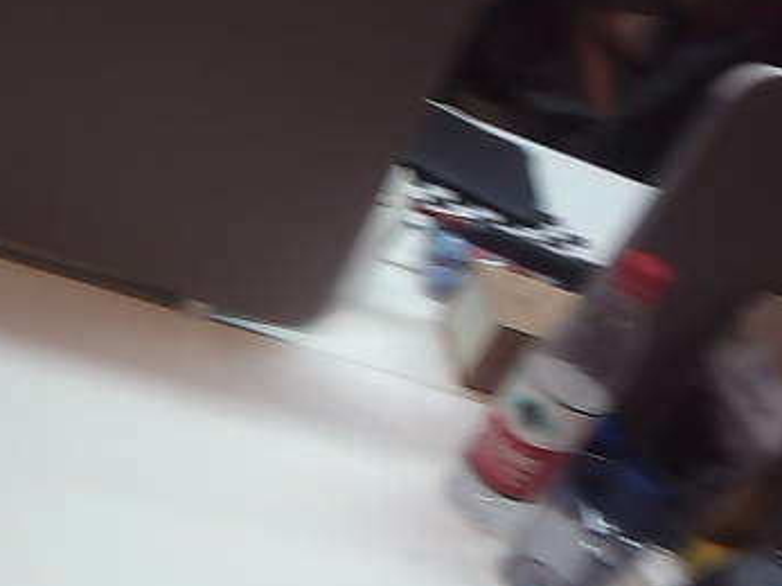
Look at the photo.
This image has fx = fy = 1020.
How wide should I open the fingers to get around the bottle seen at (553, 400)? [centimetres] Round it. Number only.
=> 7
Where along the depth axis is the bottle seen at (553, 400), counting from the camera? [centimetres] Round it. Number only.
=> 74
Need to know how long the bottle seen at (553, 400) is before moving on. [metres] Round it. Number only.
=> 0.23
